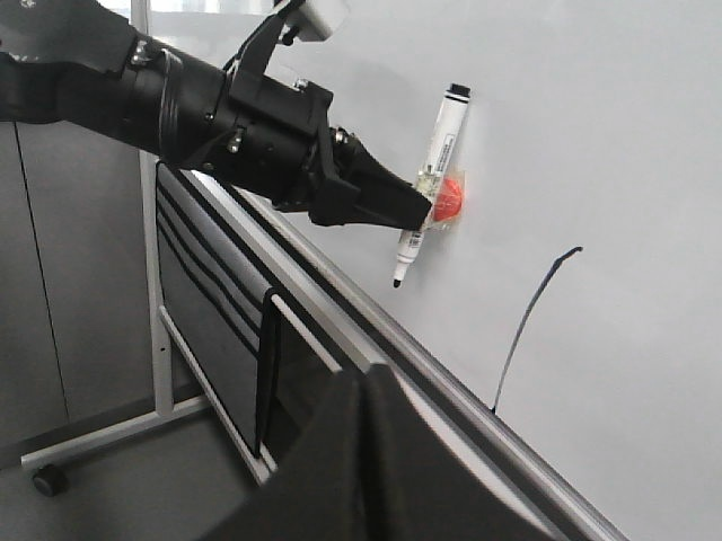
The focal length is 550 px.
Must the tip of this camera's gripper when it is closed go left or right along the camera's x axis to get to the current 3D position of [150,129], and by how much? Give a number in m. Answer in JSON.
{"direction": "left", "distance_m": 0.106}

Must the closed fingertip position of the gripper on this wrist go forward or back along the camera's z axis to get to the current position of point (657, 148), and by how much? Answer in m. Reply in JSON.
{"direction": "forward", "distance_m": 0.132}

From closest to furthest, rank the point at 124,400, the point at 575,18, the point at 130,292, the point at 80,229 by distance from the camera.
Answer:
the point at 575,18
the point at 80,229
the point at 130,292
the point at 124,400

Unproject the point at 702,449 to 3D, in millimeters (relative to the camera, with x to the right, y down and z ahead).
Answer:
(158, 89, 261)

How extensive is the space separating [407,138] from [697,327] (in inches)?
8.41

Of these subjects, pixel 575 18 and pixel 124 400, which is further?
pixel 124 400

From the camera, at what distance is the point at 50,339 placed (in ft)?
3.368

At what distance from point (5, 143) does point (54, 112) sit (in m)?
0.680

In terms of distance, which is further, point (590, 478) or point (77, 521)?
point (77, 521)

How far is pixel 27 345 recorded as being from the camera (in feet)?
3.299

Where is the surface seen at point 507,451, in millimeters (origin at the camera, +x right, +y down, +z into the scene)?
(93, 127, 365)

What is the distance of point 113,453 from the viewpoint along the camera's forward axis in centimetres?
121.6

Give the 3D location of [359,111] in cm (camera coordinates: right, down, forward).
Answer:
(-0.5, -11.3, 42.4)

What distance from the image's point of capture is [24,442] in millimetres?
1109

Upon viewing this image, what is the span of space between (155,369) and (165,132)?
1.019m

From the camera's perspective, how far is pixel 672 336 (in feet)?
0.856

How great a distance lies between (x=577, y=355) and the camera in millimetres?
307

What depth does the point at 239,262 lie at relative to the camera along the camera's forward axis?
0.680m

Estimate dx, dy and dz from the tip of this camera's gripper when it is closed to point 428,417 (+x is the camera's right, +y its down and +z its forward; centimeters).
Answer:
(4.8, 9.2, 31.4)

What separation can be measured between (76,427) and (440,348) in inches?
41.21

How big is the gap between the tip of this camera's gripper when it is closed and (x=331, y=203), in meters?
0.177

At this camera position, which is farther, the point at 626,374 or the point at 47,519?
the point at 47,519

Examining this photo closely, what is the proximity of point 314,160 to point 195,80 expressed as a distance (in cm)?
6.8

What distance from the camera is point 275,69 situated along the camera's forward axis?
1.706 feet

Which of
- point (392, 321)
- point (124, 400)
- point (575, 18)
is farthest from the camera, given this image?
point (124, 400)

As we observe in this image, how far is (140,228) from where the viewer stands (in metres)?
1.009

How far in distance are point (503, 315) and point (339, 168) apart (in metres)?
0.138
